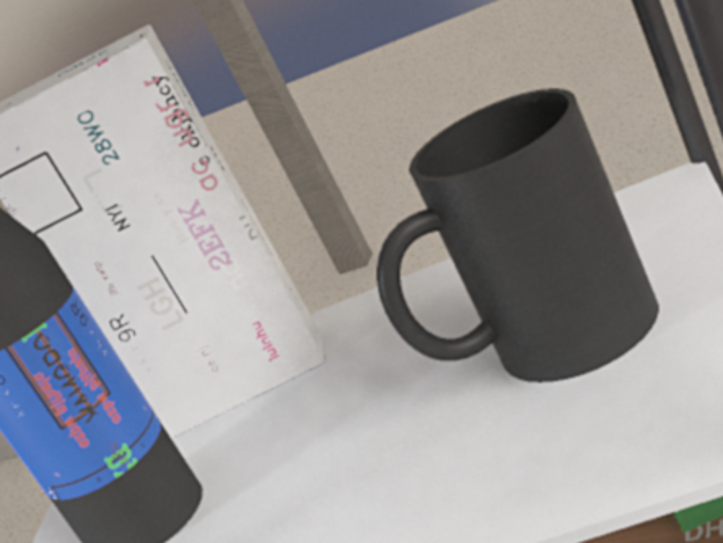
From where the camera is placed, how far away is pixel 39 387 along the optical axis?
49.5 cm

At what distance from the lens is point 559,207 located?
0.468 metres

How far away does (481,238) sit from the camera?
0.476 m

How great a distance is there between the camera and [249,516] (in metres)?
0.518

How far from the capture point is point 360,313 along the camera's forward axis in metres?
0.648

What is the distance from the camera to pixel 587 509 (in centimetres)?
41.9

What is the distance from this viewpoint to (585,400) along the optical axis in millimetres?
479

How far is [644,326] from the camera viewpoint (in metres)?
0.499

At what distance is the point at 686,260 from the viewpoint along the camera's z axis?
54.0 centimetres
